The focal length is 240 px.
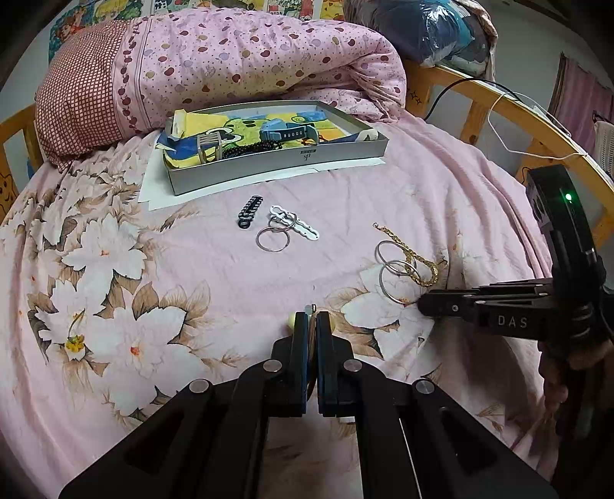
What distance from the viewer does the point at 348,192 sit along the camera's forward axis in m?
0.285

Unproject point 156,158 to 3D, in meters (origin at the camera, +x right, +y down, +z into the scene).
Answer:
(-0.251, -0.166, 0.306)

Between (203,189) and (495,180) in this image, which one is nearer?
(203,189)

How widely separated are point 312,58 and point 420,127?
1.033 ft

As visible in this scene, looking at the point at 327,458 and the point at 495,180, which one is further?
the point at 495,180

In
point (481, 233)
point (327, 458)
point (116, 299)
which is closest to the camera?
point (327, 458)

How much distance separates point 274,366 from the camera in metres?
0.077

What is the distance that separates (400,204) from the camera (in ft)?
0.917

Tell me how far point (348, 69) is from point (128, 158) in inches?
20.87

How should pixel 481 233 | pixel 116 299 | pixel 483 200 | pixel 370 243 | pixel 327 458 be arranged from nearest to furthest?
1. pixel 327 458
2. pixel 116 299
3. pixel 370 243
4. pixel 481 233
5. pixel 483 200

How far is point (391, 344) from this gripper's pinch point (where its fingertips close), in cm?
7.2

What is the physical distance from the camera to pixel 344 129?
17.24 inches

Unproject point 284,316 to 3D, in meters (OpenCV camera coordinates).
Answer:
(-0.017, 0.041, 0.165)

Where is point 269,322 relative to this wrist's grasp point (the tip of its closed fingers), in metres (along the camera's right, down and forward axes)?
(-0.027, 0.010, 0.029)

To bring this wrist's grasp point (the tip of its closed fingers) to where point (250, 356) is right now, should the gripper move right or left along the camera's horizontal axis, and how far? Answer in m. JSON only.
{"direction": "left", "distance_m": 0.037}

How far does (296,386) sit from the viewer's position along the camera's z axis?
0.072 meters

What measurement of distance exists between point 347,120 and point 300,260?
37.5 centimetres

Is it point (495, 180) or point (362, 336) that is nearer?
point (362, 336)

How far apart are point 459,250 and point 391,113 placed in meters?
0.460

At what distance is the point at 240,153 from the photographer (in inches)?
12.42

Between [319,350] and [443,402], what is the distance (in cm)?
5.0

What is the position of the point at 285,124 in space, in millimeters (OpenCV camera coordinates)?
(-36, -213, 329)

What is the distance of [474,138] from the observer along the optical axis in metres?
0.452

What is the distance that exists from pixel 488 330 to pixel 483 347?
7.9 centimetres

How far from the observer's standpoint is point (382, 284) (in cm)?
19.6

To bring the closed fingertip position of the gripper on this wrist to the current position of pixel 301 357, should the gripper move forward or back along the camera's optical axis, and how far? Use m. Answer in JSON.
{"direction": "back", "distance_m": 0.048}

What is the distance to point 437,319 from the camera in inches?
6.82
